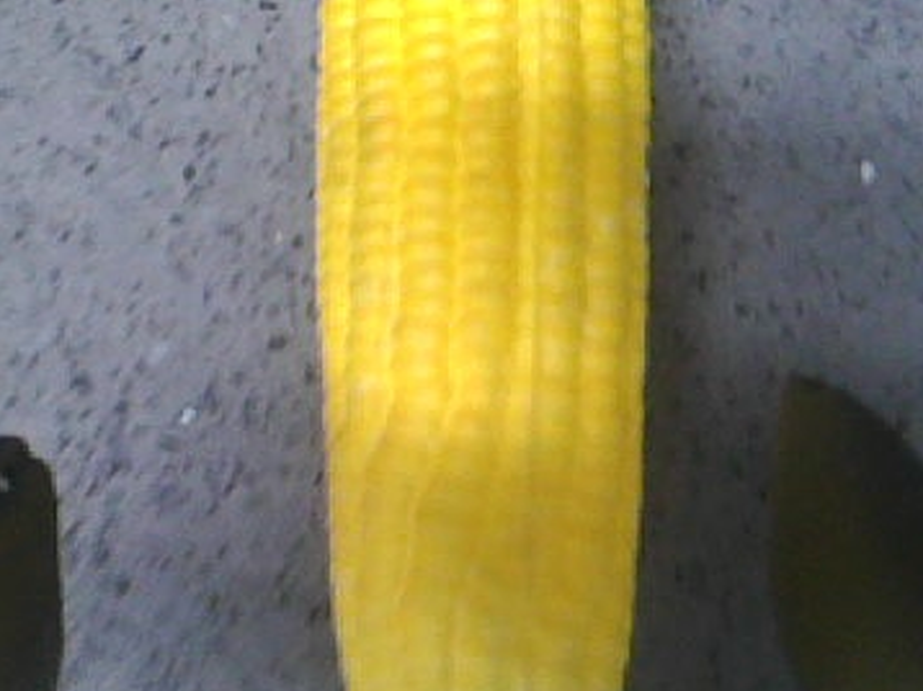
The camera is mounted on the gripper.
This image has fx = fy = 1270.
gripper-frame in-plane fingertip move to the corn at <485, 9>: Right: 9 millimetres and up: 30 millimetres.
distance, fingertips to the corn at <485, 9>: 82 millimetres.
